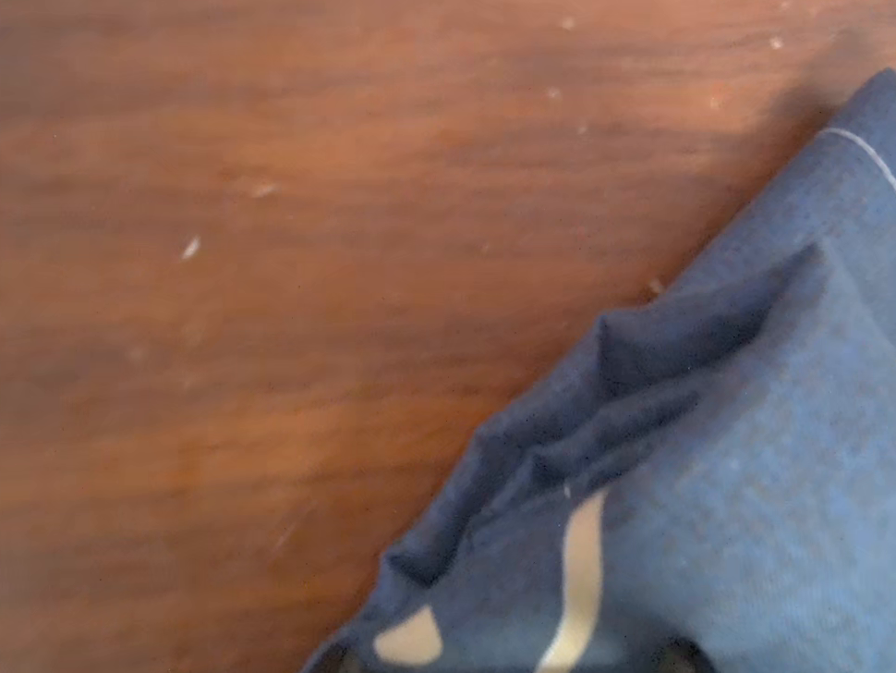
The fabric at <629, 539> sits 3.0 centimeters from the gripper's fingertips.
